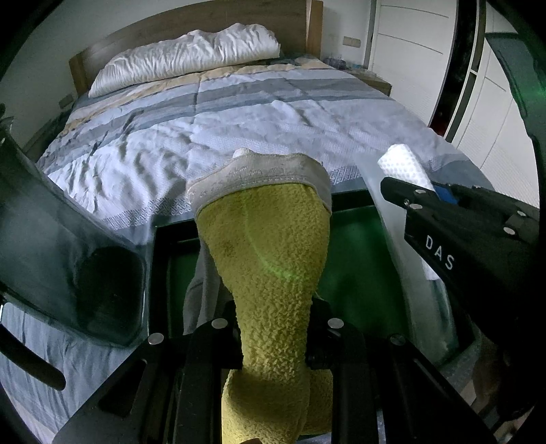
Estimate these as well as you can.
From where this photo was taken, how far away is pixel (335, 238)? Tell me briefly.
Roughly 23.1 cm from the viewpoint.

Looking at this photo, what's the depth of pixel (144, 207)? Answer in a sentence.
It's about 25.6 cm away.

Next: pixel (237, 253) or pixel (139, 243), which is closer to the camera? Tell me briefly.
Pixel (237, 253), by the look of it.

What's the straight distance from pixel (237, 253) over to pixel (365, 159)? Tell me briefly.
Just about 23.3 cm.

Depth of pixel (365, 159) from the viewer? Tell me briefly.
Roughly 24.6 cm.

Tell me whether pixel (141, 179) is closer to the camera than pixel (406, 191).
No.

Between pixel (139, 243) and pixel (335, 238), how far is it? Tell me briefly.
~23.8 cm

